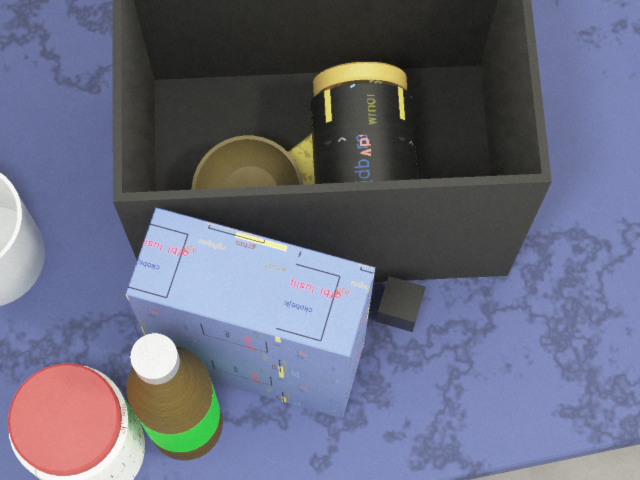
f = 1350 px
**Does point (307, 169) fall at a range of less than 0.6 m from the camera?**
No.

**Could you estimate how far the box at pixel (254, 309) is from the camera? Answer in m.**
0.900 m.

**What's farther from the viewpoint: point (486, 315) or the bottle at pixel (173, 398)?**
Point (486, 315).

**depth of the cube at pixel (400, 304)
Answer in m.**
1.090 m.

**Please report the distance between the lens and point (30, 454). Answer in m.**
0.951 m.

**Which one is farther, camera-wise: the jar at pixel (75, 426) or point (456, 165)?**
Point (456, 165).

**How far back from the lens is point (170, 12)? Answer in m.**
1.069 m.

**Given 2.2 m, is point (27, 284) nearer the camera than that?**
Yes.

